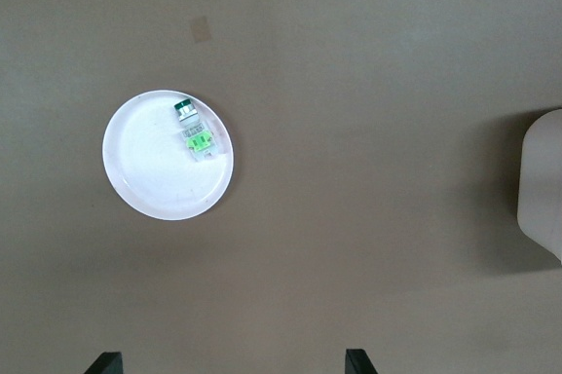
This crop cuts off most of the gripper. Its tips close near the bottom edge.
Q1. You're trying to reach the white plate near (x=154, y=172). Move left or right?
A1. left

Q2. I'd like to know the vertical offset, gripper frame, from my fingers' line to the white plate. In centimeters, please. Count down as positive.
A2. -9.2

Q3. At what distance from the camera does the white plate appear? In centimeters, please.
A3. 55.7

